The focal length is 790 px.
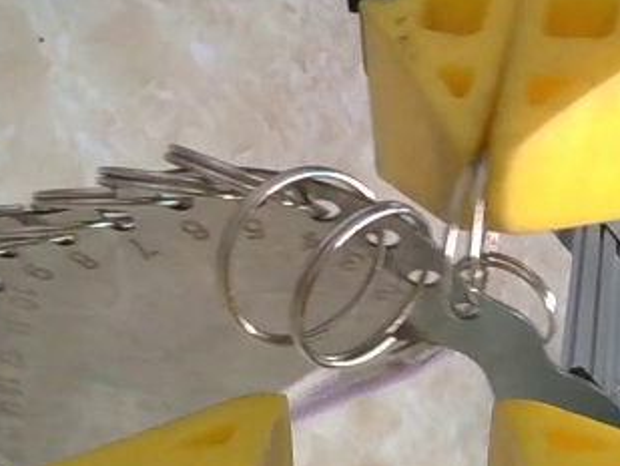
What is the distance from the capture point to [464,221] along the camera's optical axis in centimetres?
10.9

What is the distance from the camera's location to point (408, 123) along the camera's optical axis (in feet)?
0.383

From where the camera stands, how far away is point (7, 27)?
1.322ft

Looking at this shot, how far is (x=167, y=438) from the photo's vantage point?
0.083 m

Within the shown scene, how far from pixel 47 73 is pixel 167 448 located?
1.196ft

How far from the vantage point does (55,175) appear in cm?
39.2

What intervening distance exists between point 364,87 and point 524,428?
0.537 metres

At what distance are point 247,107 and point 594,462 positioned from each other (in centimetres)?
44.5

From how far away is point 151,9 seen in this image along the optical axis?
476mm

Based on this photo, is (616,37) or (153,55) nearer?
(616,37)

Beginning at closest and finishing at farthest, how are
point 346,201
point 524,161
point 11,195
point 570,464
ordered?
point 570,464 < point 524,161 < point 346,201 < point 11,195

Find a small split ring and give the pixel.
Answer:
(330, 262)

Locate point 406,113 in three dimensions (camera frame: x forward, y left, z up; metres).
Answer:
(0.116, -0.014, 0.018)

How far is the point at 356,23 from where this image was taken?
628 mm

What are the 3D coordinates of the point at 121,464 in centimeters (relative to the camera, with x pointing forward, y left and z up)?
(7.8, 1.7, -2.1)

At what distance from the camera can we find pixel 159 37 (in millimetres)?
473

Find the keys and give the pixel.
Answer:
[59, 272]

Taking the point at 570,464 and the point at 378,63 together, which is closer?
the point at 570,464
